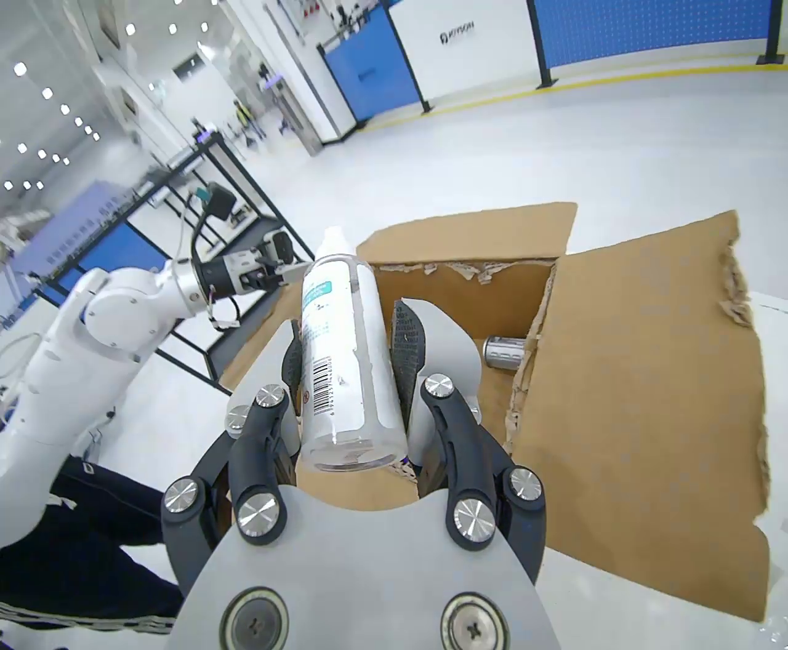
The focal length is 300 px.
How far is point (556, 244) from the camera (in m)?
0.281
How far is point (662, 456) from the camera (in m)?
0.146
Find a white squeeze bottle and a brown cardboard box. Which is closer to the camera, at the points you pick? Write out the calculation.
White squeeze bottle: pixel (351, 416), depth ≈ 9.3 cm
Brown cardboard box: pixel (633, 402), depth ≈ 16.9 cm
Comparison: 9.3 < 16.9
Closer: white squeeze bottle
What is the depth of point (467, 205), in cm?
185.8
